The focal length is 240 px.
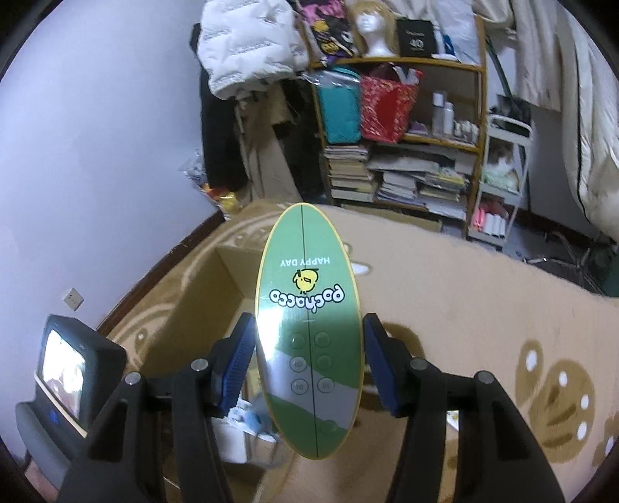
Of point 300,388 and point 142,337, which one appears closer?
point 300,388

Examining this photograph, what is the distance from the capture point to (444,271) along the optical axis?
1.063 ft

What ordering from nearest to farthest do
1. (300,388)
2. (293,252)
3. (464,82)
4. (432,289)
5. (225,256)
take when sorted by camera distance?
1. (300,388)
2. (293,252)
3. (225,256)
4. (432,289)
5. (464,82)

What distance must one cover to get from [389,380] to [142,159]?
1.21m

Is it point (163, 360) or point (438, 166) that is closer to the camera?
point (163, 360)

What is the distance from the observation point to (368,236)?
0.41m

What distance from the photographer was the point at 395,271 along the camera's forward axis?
342 mm

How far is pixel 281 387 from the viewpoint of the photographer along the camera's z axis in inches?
3.94

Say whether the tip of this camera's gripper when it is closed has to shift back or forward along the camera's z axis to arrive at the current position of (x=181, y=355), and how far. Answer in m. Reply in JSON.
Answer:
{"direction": "forward", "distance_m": 0.088}

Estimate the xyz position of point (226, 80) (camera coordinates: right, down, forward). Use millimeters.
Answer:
(-257, -549, 562)

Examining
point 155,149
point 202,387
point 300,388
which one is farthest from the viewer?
point 155,149

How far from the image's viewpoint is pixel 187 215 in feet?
3.74

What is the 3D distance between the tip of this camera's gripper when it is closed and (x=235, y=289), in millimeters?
208

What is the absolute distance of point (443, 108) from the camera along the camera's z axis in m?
0.69

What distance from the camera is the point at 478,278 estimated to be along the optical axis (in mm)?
302

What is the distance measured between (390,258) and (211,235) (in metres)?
0.40

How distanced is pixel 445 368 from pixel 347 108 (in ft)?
2.88

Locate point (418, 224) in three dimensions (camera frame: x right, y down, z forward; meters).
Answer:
(0.501, -0.149, 1.014)

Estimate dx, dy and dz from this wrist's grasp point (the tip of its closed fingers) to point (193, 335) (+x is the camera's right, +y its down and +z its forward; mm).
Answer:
(-132, 52, 108)

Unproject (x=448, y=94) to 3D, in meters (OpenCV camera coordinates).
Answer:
(0.601, -0.699, 0.719)

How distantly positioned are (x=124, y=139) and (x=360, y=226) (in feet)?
3.49

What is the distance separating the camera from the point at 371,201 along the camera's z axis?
1051 mm

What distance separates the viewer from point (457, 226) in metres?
0.95

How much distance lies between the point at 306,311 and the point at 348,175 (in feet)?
3.28

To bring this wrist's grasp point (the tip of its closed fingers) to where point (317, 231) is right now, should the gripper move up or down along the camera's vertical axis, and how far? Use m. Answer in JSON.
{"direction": "up", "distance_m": 0.050}

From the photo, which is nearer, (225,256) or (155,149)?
(225,256)

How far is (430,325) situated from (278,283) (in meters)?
0.24
